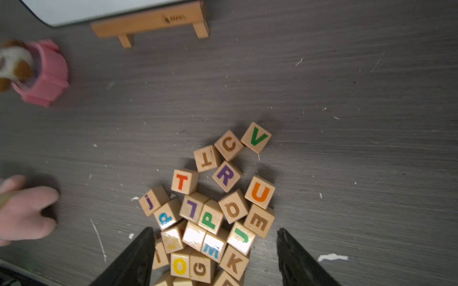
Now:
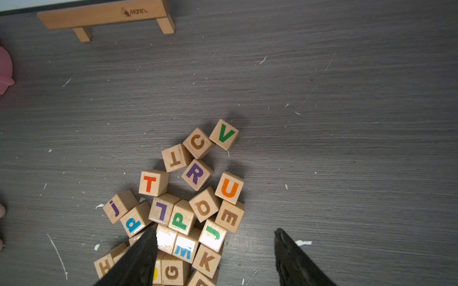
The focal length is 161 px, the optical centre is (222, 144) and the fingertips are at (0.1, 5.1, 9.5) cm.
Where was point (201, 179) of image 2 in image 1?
[231, 181]
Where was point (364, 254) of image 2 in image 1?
[413, 278]
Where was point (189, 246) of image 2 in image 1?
[217, 246]
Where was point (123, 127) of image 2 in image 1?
[158, 127]
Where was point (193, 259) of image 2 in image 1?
[221, 259]
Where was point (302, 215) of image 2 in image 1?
[337, 227]
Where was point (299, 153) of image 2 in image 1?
[337, 160]
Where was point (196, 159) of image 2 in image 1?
[227, 161]
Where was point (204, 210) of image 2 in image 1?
[233, 212]
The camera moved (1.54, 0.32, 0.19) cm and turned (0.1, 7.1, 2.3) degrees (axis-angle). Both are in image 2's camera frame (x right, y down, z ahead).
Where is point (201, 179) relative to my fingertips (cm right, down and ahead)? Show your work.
Match in image 1: (231, 181)
Lens distortion: small
With the camera's turn undone = (231, 181) rotated by (-0.1, -7.1, -2.3) degrees = (213, 181)
Shift in x = 213 - 201 = 12 px
Pixels from centre = 213 - 222 = -9 px
Depth = (focal length · move right - pixels from centre · move ahead) / shift = (161 · 1.54 - (-9) · 0.19) / 12 = (247.94 - (-1.71)) / 12 = 249.65 / 12 = 20.8 cm
Right of the camera ≈ -2.7 cm
Down from the camera ≈ 4.3 cm
Offset = (right, down, depth) - fingertips = (-2.7, 4.3, 20.8) - (0.1, 5.1, 9.5) = (-2.8, -0.8, 11.3) cm
Is that point where the fingertips would close? no
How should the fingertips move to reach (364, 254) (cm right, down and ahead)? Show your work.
Match in image 1: (413, 278)
Lens distortion: small
With the camera's turn undone = (413, 278) rotated by (-0.1, -7.1, -2.3) degrees = (375, 255)
Shift in x = 375 - 364 = 11 px
Pixels from centre = 375 - 222 = 153 px
Depth = (focal length · move right - pixels from centre · move ahead) / shift = (161 · 1.54 - 153 · 0.19) / 11 = (247.94 - 29.07) / 11 = 218.87 / 11 = 19.9 cm
Right of the camera ≈ 17.8 cm
Down from the camera ≈ 12.8 cm
Offset = (right, down, depth) - fingertips = (17.8, 12.8, 19.9) - (0.1, 5.1, 9.5) = (17.7, 7.7, 10.4) cm
Is that point where the fingertips would close? no
